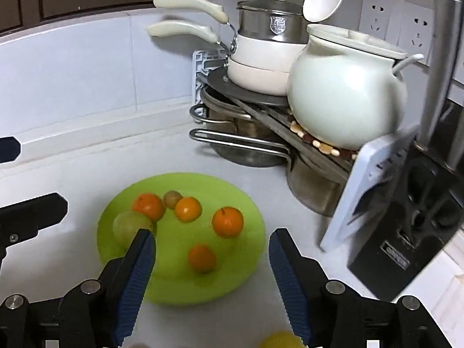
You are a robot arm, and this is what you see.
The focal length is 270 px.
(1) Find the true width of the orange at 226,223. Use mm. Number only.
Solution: 40
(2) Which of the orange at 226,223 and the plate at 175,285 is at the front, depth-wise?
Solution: plate
